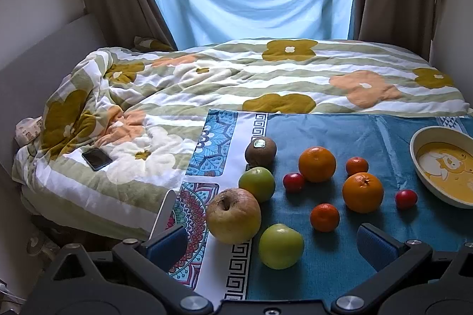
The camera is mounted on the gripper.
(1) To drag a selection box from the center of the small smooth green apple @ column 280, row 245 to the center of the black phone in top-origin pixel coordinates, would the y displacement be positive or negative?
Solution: negative
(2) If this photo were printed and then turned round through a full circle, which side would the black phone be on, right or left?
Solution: left
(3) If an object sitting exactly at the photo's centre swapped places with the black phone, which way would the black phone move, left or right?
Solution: right
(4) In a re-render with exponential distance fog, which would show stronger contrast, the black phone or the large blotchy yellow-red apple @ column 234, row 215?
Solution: the large blotchy yellow-red apple
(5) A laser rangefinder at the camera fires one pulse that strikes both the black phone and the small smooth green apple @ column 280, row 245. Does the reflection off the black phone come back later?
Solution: yes
